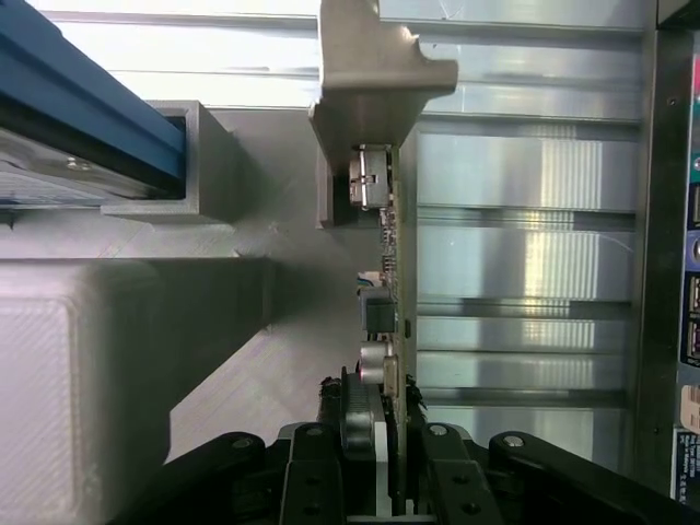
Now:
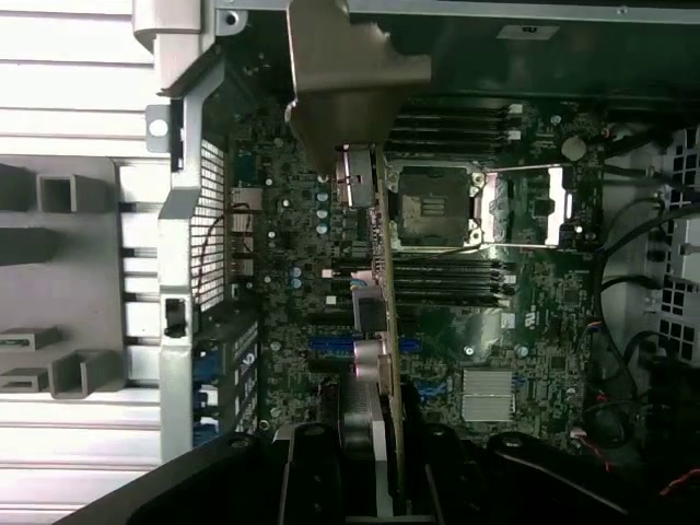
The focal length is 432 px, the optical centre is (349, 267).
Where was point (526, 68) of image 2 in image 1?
out of view
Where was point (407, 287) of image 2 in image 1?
out of view
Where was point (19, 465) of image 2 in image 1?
out of view
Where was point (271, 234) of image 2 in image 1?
out of view
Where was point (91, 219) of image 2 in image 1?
[363, 238]
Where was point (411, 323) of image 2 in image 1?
out of view
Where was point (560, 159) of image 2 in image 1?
out of view
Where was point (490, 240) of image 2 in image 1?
out of view
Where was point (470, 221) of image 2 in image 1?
out of view
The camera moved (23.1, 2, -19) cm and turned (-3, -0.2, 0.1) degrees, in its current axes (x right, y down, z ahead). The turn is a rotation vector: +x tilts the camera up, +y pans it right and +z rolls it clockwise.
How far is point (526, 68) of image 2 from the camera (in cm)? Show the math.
Match in image 1: out of view, so can't triangulate
Depth by eye ≈ 29.4 cm
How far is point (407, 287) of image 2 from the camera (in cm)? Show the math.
Match in image 1: out of view, so can't triangulate
Depth by eye ≈ 36.1 cm
